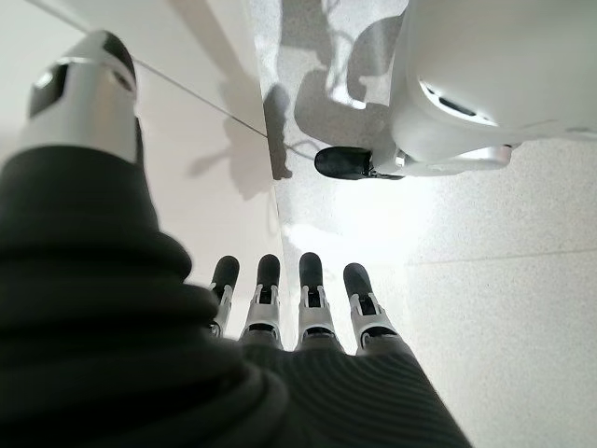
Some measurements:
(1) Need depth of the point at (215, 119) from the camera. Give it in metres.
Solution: 0.304 metres
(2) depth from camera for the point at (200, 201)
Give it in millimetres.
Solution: 248 millimetres
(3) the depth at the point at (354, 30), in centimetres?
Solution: 56.9 centimetres
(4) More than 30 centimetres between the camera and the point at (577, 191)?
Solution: yes
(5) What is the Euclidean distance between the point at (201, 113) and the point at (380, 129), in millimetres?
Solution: 420 millimetres
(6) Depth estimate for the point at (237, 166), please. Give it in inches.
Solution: 14.0 inches
